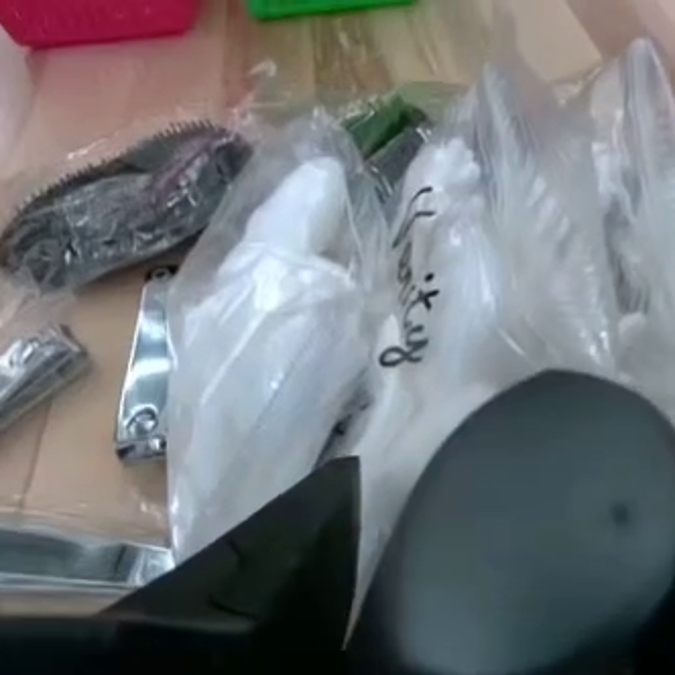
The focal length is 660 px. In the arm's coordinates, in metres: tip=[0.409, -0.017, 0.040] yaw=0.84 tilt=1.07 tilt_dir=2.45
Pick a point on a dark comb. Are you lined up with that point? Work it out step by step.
Dark comb: at (108, 204)
Going straight down, the gripper lands at: (475, 600)
Error right in the image ≈ -0.127 m
Error up in the image ≈ 0.146 m
Image right, in the arm's axes = (cos(yaw), sin(yaw)) = (cos(0.84), sin(0.84)) = (0.667, 0.745)
Image up, in the arm's axes = (-sin(yaw), cos(yaw)) = (-0.745, 0.667)
Move = error right × image right + error up × image up = -0.127 × (0.667, 0.745) + 0.146 × (-0.745, 0.667) = (-0.193, 0.003) m
Target = tip + move = (0.409, -0.017) + (-0.193, 0.003) = (0.216, -0.014) m
Distance to move = √((-0.193)² + 0.003²) = 0.193 m
Lined up (within 0.02 m)? 0.193 ≥ 0.02, so no
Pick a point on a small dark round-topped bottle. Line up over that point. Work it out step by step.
Small dark round-topped bottle: at (543, 507)
Going straight down, the gripper lands at: (475, 600)
Error right in the image ≈ 0.006 m
Error up in the image ≈ -0.022 m (measured in the arm's xy plane; from this camera angle, the point appears above the landing spot)
Image right, in the arm's axes = (cos(yaw), sin(yaw)) = (cos(0.84), sin(0.84)) = (0.667, 0.745)
Image up, in the arm's axes = (-sin(yaw), cos(yaw)) = (-0.745, 0.667)
Move = error right × image right + error up × image up = 0.006 × (0.667, 0.745) + (-0.022) × (-0.745, 0.667) = (0.020, -0.010) m
Target = tip + move = (0.409, -0.017) + (0.020, -0.010) = (0.429, -0.027) m
Distance to move = √(0.020² + (-0.010)²) = 0.022 m
Lined up before the move (within 0.02 m)? 0.022 ≥ 0.02, so no
